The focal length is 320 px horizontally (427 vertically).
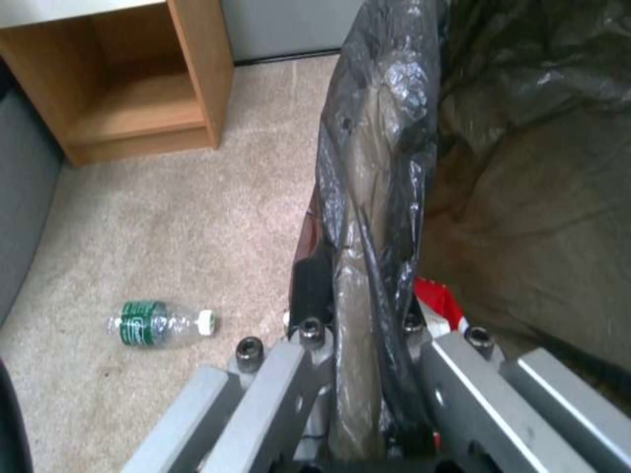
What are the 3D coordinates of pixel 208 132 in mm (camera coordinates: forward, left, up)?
(855, 287, 218)

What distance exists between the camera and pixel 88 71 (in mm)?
941

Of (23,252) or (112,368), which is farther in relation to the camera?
(23,252)

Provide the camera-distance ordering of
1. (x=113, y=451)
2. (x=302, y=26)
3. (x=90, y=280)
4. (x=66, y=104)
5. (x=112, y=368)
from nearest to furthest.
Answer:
(x=113, y=451), (x=112, y=368), (x=90, y=280), (x=66, y=104), (x=302, y=26)

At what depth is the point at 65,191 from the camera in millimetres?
831

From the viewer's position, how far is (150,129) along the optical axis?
2.772 ft

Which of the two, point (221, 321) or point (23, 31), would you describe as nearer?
point (221, 321)

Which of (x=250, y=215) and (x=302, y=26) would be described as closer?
(x=250, y=215)

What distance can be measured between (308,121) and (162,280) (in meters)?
0.499

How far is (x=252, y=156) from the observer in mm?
857

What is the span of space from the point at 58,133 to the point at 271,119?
553 millimetres

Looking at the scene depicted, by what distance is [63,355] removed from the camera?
23.63 inches

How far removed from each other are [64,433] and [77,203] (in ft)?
1.505

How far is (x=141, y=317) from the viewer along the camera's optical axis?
0.585 meters

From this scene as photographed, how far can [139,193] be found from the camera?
32.16 inches

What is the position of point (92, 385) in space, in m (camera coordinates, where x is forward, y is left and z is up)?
(0.570, 0.401, -0.193)

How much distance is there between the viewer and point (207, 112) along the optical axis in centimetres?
81.6

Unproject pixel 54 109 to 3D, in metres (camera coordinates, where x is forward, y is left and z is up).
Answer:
(0.815, 0.673, 0.255)

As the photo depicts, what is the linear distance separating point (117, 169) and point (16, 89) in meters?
0.234

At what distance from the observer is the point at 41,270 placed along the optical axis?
70.5 cm

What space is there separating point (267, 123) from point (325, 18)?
0.333 m

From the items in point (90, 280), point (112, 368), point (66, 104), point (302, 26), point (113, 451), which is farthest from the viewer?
point (302, 26)

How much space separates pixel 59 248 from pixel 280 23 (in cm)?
76.6
